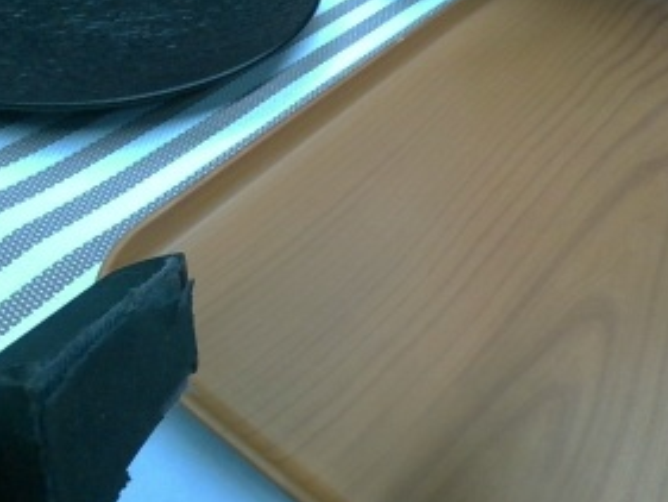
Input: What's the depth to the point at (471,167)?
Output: Around 21.7 centimeters.
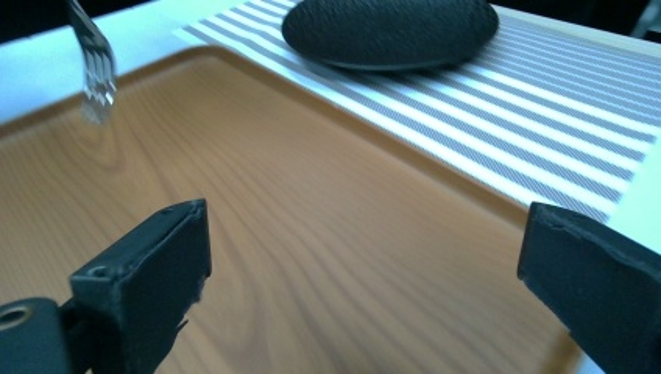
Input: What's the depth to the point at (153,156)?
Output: Around 24.6 centimeters.
